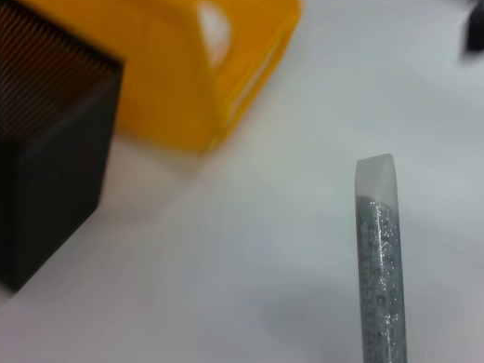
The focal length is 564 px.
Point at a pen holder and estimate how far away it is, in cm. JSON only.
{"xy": [24, 173], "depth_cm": 22.7}
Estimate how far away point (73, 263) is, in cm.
31.1
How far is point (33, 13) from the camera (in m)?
0.269
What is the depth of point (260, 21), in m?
0.419
